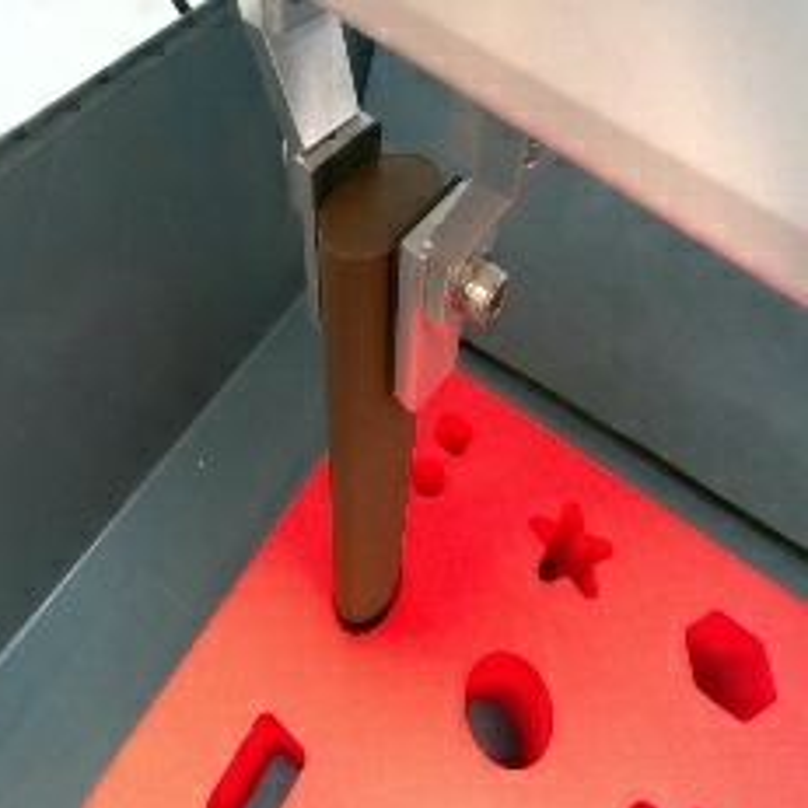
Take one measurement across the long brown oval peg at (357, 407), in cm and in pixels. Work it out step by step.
Real size ≈ 14.9 cm
Opposite edges: (335, 615), (385, 160)
Apparent size = √((385 − 335)² + (615 − 160)²) = 458 px
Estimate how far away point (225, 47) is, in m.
0.30
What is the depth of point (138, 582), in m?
0.30
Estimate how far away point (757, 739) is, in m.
0.21
